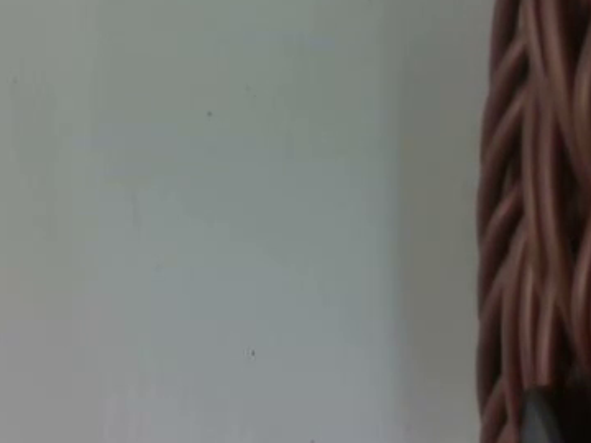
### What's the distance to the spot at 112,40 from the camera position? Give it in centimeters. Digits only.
24.5

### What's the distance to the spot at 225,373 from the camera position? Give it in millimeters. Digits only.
270

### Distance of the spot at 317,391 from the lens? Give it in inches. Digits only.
11.2

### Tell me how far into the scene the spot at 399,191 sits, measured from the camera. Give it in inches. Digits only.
11.4

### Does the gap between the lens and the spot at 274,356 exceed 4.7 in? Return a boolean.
true

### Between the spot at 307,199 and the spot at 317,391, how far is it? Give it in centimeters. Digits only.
5.4

